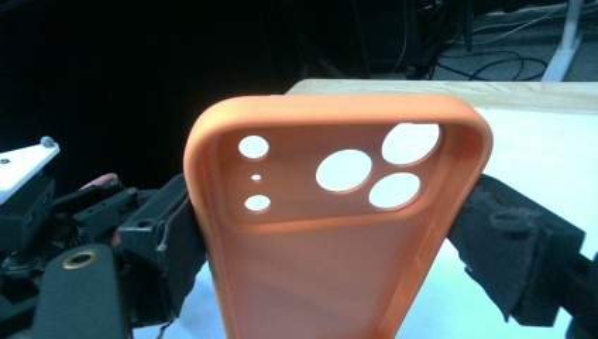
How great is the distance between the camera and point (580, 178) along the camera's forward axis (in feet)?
0.89

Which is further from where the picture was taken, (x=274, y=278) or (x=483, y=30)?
(x=483, y=30)

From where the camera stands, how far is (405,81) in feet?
1.74

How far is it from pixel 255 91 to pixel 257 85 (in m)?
0.03

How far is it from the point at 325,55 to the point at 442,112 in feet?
5.27

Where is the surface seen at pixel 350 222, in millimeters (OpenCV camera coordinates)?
(15, 15, 87)

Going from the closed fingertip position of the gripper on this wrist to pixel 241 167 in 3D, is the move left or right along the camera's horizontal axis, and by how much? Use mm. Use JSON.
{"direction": "left", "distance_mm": 23}

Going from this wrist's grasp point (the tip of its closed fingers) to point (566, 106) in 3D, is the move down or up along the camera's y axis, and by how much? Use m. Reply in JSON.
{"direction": "up", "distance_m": 0.081}

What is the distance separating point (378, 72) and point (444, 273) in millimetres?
1602

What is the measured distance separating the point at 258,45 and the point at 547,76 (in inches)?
48.62

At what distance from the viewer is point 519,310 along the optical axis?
0.226ft

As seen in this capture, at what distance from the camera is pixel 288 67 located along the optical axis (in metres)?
1.57

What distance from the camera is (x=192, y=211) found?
0.08m

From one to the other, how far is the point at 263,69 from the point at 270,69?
0.05m

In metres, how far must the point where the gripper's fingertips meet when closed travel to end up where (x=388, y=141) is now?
0.31

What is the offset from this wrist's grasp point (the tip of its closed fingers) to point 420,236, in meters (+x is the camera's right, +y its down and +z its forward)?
(0.028, 0.014, -0.020)

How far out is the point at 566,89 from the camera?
1.260 ft

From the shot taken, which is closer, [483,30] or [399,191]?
[399,191]

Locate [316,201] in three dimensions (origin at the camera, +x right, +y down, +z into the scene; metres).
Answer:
(0.005, 0.009, 0.083)

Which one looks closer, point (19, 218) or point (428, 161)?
point (428, 161)

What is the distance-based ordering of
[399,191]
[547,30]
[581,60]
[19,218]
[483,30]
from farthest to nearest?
[483,30] → [547,30] → [581,60] → [399,191] → [19,218]

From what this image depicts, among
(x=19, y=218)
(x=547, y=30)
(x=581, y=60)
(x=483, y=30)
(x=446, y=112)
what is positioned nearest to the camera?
(x=446, y=112)

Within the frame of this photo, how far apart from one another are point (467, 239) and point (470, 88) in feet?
1.47

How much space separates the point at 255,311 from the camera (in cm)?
11.1

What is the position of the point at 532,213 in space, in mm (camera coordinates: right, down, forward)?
(52, 10, 67)

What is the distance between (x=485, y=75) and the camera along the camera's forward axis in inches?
57.91

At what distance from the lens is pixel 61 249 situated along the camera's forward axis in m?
0.20
